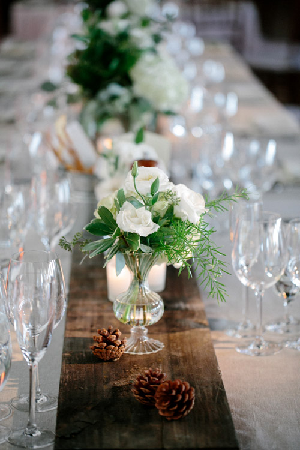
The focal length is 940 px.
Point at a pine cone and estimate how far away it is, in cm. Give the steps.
Pixel: (174, 399)
Edge pixels: (159, 413), (189, 386)
Size in pixels = √((189 - 159)² + (413 - 386)²) = 40 px
True size ≈ 5.1 cm
Depth = focal length · true size / size in pixels = 940 · 5.1 / 40 = 119.8 cm
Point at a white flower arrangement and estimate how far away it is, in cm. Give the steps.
Pixel: (157, 226)
Edge pixels: (96, 212), (218, 249)
Size in pixels = √((218 - 96)² + (249 - 212)²) = 127 px
True size ≈ 17.9 cm
Depth = focal length · true size / size in pixels = 940 · 17.9 / 127 = 132.5 cm
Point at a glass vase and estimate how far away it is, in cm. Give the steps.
Pixel: (140, 305)
Edge pixels: (138, 253), (141, 354)
Size in pixels = √((141 - 138)² + (354 - 253)²) = 101 px
True size ≈ 14.7 cm
Depth = focal length · true size / size in pixels = 940 · 14.7 / 101 = 136.8 cm
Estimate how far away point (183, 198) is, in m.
1.310
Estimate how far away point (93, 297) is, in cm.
159.9
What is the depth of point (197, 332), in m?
1.439
